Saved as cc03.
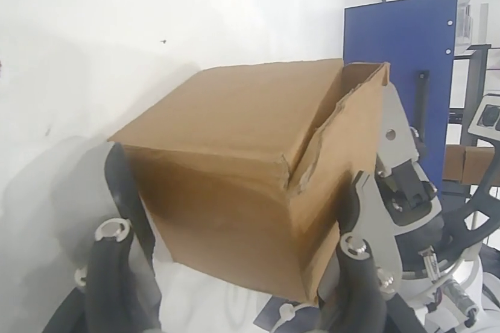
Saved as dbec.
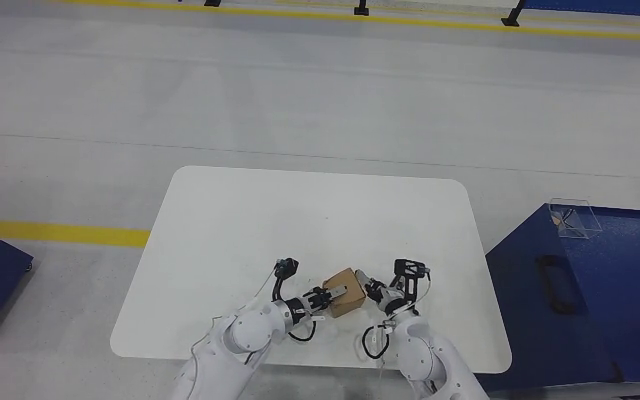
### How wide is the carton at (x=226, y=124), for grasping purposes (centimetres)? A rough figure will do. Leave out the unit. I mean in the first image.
9

